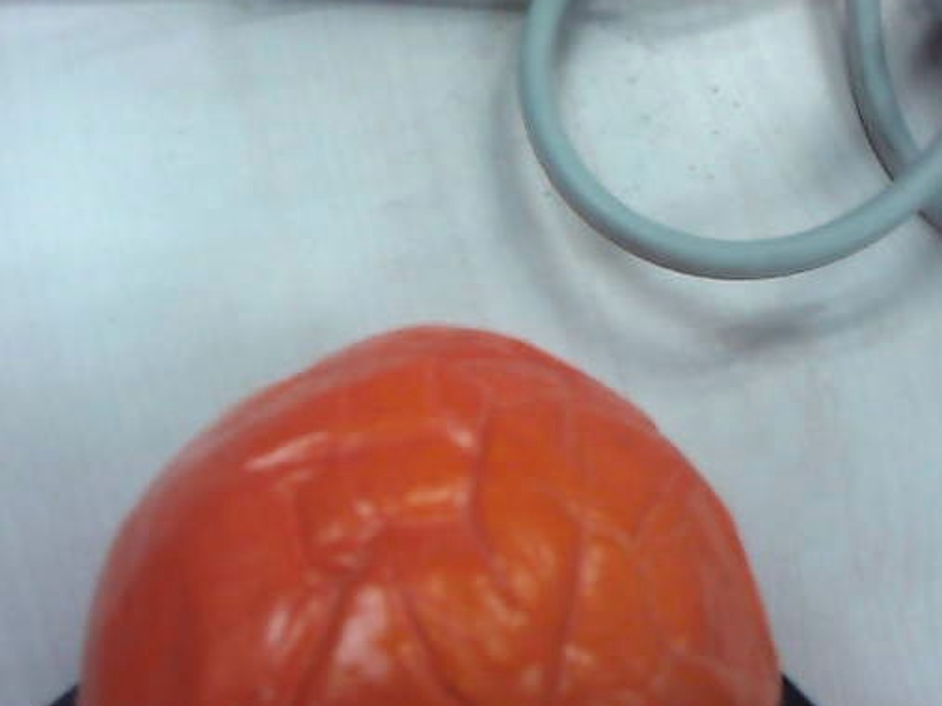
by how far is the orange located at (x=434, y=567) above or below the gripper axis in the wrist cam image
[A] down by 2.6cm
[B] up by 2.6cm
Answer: B
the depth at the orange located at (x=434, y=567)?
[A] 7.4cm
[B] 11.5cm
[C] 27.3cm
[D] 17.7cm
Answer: A
